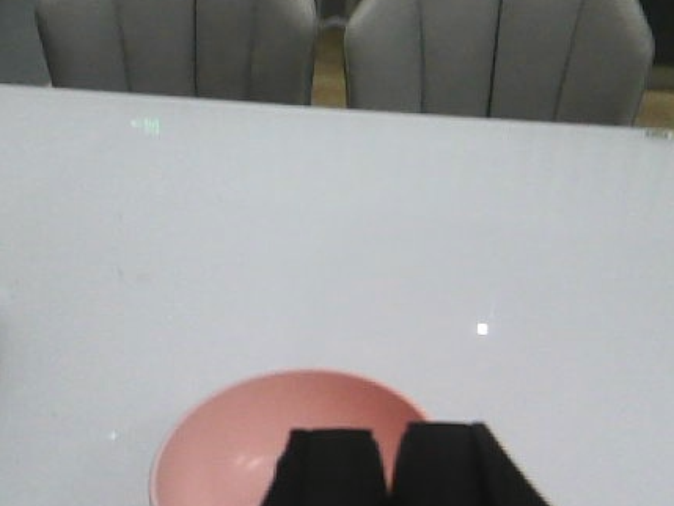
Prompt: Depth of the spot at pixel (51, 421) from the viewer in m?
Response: 0.47

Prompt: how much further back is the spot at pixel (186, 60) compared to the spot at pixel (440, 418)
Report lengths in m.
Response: 0.85

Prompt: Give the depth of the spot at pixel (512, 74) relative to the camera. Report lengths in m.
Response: 1.18

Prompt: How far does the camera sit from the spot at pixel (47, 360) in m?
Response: 0.52

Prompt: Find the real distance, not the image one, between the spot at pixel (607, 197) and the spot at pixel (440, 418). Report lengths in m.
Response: 0.35

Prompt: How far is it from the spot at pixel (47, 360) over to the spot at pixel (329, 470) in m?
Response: 0.46

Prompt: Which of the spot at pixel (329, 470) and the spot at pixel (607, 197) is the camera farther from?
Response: spot at pixel (607, 197)

